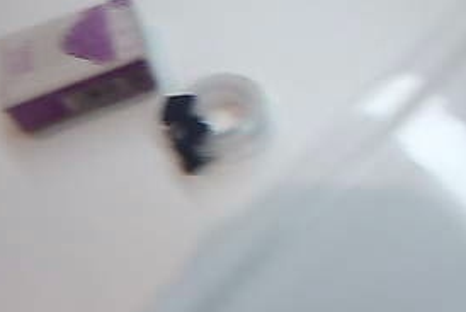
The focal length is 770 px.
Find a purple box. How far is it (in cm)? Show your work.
Position in the image: (73, 63)
Endpoints: (0, 89), (144, 41)
Size in the image = sqrt((144 - 0)**2 + (89 - 41)**2) = 152 px
Real size ~ 7.5 cm
Depth = focal length * real size / size in the image = 770 * 7.5 / 152 = 38.0 cm
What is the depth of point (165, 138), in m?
0.387
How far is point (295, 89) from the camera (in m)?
0.391
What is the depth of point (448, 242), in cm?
32.6
